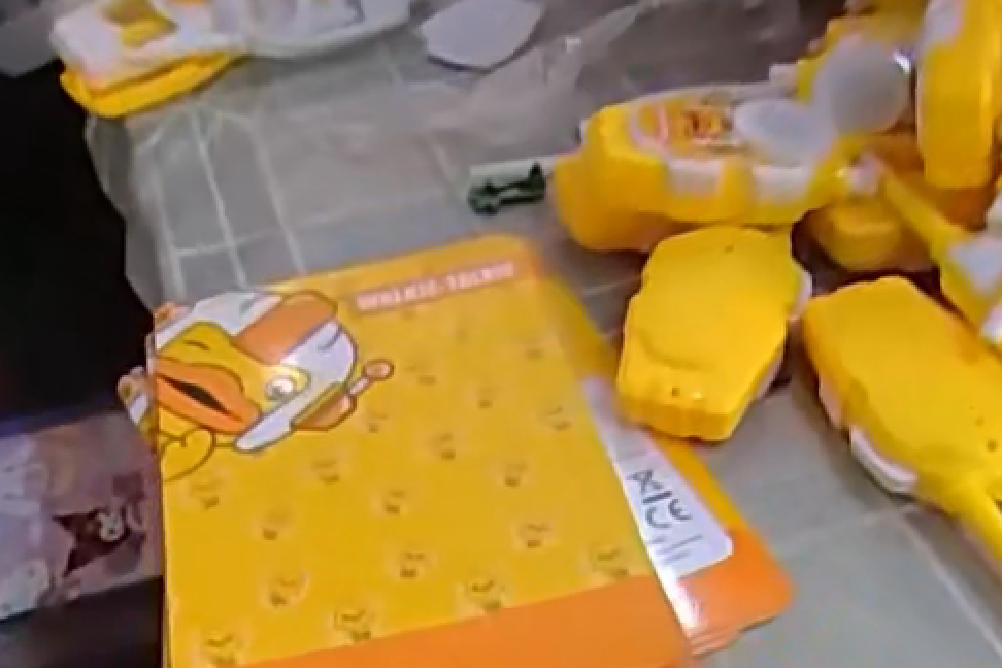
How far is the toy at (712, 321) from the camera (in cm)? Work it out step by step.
Edge pixels: (712, 226), (712, 442)
Real span ≈ 8.9 cm
Span in pixels = 442 − 226 = 216 px
Focal length ≈ 1220 px
Distance from the camera = focal length × real span ÷ span in pixels = 1220 × 8.9 ÷ 216 = 50.3 cm
